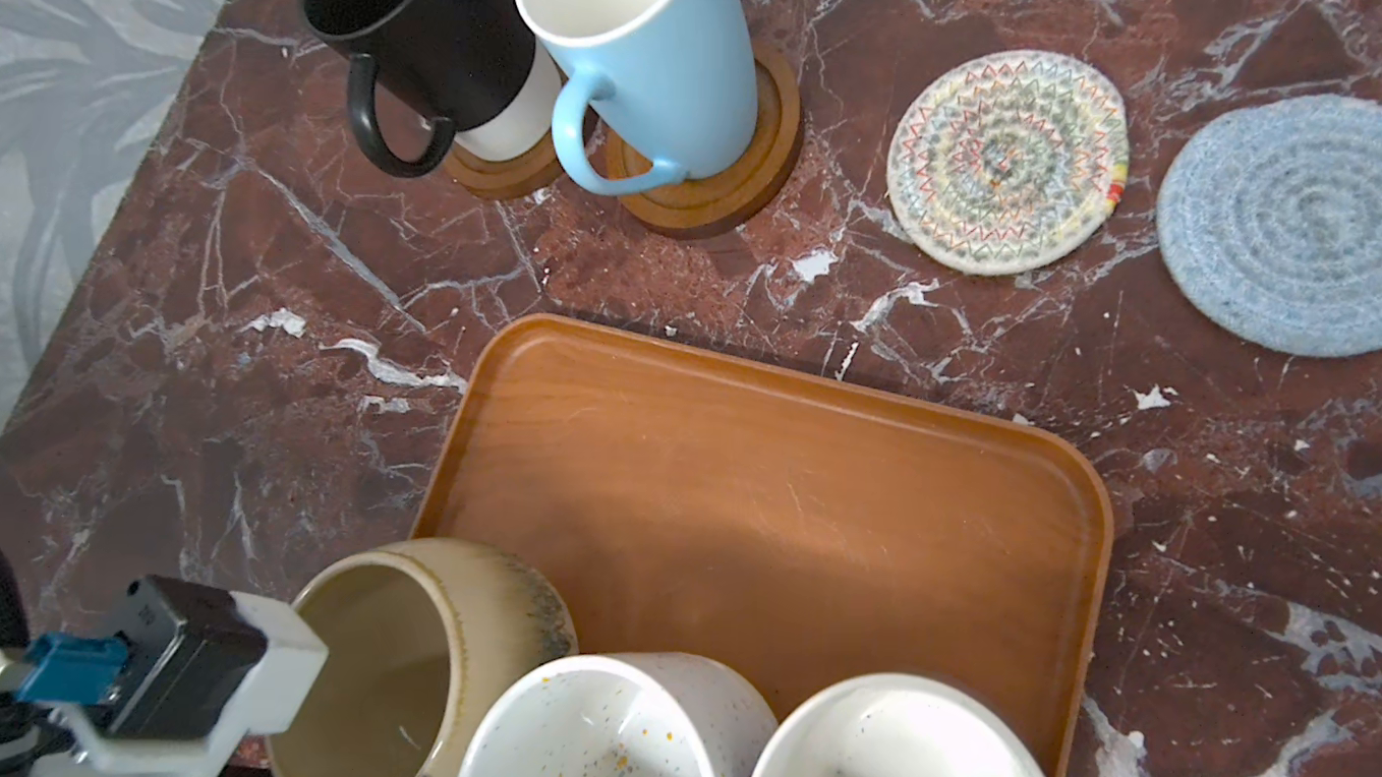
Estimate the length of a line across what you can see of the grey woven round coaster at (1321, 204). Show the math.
True size ≈ 10.5 cm
Edge pixels: (1323, 96), (1323, 356)
Size in pixels = 356 - 96 = 260 px
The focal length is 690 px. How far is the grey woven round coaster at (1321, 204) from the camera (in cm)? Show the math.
Depth = focal length × true size / size in pixels = 690 × 10.5 / 260 = 27.9 cm
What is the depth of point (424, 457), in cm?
37.4
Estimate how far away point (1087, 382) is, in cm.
28.4
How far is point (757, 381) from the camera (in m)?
0.321
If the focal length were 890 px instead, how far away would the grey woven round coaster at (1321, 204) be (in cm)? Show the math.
Depth = focal length × true size / size in pixels = 890 × 10.5 / 260 = 35.9 cm
